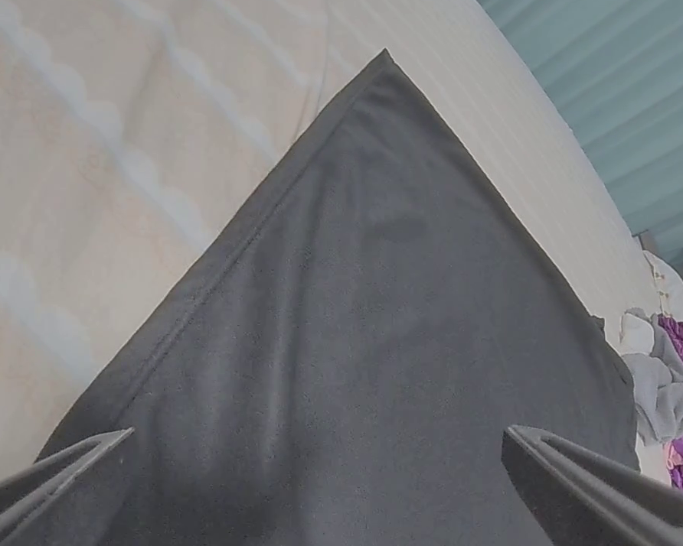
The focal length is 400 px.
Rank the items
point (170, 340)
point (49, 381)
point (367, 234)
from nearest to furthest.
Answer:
1. point (49, 381)
2. point (170, 340)
3. point (367, 234)

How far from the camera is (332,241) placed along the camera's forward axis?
0.735ft

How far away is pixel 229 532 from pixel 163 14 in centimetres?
27.3

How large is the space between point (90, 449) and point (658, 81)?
1892 millimetres

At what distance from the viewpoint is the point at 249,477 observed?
0.478 ft

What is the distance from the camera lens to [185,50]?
0.204 metres

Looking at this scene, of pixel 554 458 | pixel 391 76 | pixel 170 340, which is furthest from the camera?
pixel 391 76

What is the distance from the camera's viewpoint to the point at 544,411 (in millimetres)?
335

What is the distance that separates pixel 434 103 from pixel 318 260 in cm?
29.5

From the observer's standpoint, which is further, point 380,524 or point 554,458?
point 380,524

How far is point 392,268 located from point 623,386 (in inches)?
19.31

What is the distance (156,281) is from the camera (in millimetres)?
156

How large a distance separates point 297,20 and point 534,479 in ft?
1.128

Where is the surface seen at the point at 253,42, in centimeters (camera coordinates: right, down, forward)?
(-6.1, -16.2, 24.8)

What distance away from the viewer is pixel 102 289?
0.458 feet

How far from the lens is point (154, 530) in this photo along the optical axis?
116mm

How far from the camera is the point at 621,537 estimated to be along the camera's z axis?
0.052m

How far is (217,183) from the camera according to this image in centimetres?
19.2

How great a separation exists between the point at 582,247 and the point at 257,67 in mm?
630

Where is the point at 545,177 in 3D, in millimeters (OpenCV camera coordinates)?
(354, -161, 631)

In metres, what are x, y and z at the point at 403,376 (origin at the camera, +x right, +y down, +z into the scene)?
(0.036, 0.060, 0.226)

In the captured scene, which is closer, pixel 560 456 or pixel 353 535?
pixel 560 456
